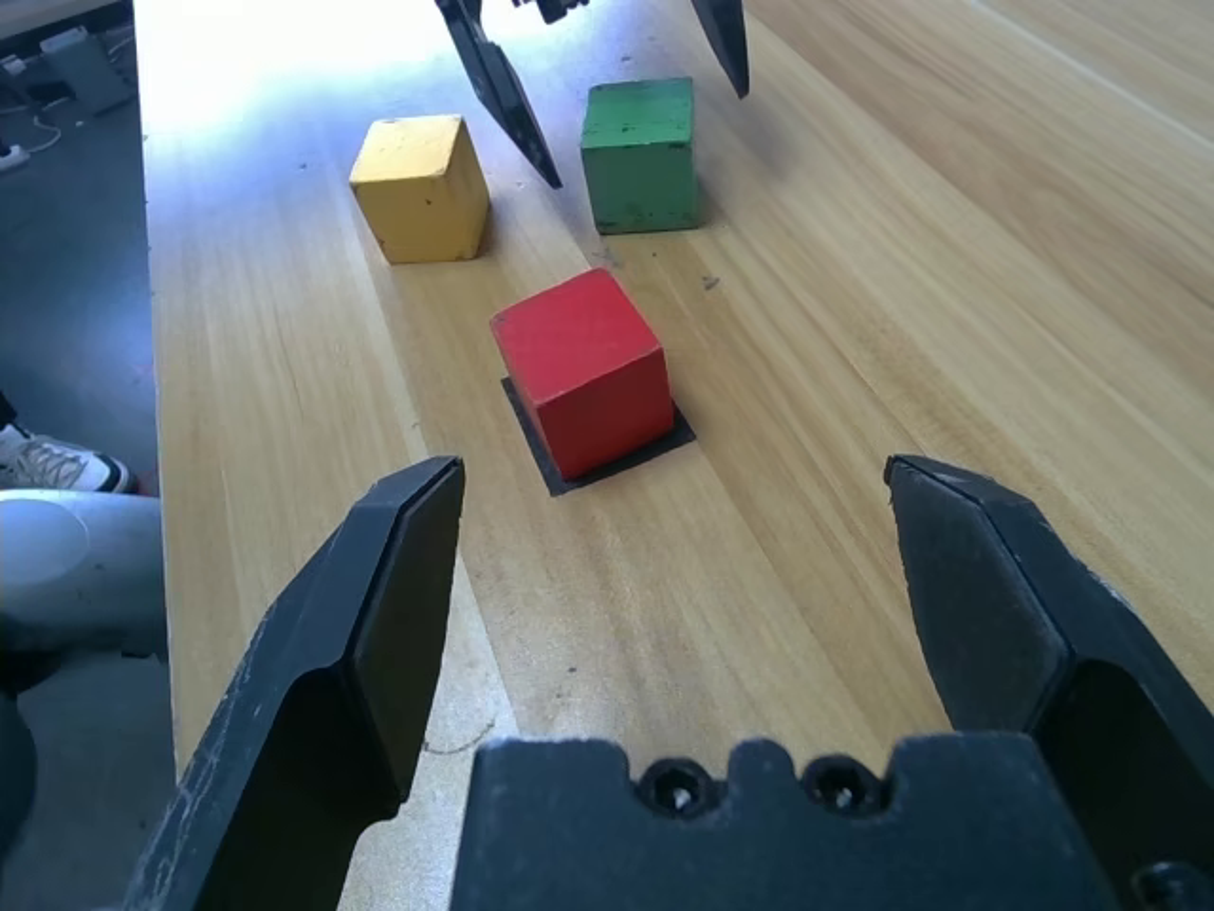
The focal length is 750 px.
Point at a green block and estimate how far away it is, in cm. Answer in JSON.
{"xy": [638, 166], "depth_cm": 26.9}
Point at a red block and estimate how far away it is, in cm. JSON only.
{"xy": [583, 359], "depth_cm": 20.8}
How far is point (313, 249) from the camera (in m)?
0.314
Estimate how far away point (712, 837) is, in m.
0.054
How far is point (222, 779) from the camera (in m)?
0.067
